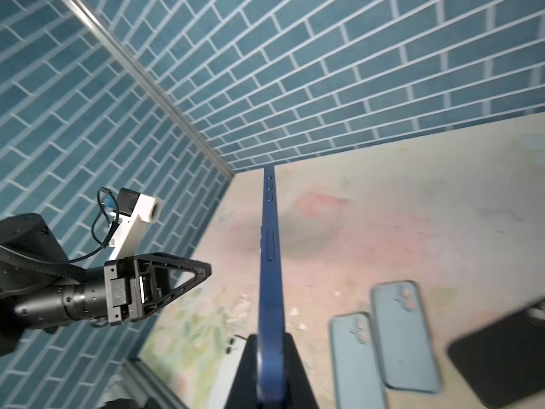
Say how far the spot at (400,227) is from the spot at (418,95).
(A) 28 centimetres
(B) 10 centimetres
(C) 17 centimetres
(A)
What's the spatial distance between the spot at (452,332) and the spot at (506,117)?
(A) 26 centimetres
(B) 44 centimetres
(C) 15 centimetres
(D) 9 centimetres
(B)
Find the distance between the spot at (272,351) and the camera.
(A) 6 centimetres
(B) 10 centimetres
(A)
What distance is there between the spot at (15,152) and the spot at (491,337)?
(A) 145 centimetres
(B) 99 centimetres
(B)
